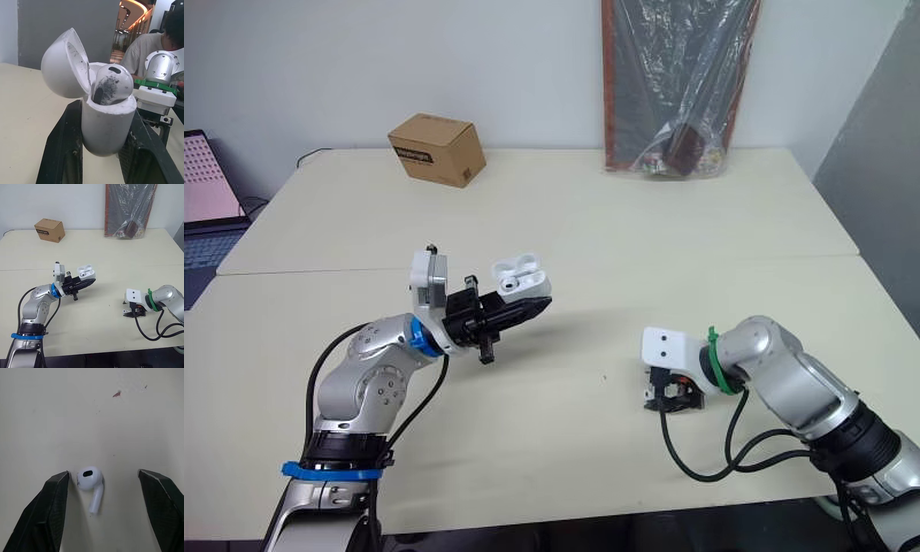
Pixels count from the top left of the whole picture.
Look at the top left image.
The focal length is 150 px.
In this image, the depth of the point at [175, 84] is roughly 273 mm.
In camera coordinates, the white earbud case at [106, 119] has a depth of 57 mm.
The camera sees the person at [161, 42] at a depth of 893 mm.
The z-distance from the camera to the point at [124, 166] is 70 mm.
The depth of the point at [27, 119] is 317 mm.
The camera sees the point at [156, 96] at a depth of 205 mm.
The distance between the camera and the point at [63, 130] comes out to 62 mm.
